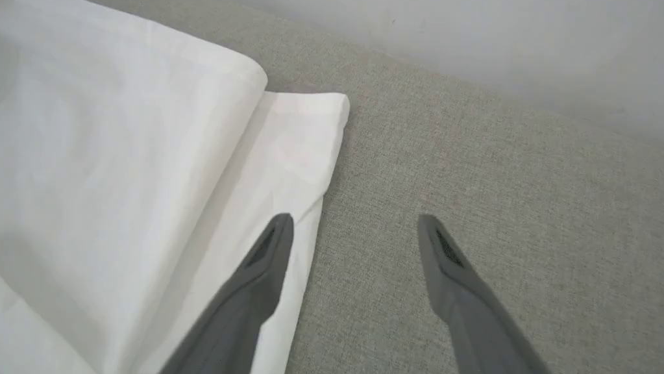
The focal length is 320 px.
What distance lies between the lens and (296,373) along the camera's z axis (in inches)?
5.71

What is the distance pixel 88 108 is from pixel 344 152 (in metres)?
0.191

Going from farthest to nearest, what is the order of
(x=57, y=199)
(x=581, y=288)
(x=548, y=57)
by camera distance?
1. (x=548, y=57)
2. (x=57, y=199)
3. (x=581, y=288)

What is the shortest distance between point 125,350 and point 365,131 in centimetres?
17.7

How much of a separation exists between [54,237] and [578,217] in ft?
0.992

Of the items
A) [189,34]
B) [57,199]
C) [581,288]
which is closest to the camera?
[581,288]

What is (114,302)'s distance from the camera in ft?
0.555

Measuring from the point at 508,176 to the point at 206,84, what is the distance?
0.686ft

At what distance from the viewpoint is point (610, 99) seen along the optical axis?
0.337 m

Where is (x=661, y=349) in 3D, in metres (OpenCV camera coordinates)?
(0.159, 0.078, 0.132)

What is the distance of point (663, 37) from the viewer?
0.899 ft

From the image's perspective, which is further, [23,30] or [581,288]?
[23,30]

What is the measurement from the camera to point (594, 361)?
133 mm

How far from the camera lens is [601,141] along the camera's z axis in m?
0.191

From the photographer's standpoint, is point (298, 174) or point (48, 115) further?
point (48, 115)

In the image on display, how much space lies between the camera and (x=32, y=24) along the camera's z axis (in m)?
0.301

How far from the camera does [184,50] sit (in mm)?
254

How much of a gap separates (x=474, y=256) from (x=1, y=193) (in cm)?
29.7

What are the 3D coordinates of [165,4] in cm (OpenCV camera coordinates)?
(-15.7, -17.2, 32.1)

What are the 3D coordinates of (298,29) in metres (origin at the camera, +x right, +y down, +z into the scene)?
(-0.028, -0.132, 0.280)

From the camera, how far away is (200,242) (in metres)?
0.180

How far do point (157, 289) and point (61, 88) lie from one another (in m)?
0.194

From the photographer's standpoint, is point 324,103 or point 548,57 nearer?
point 324,103
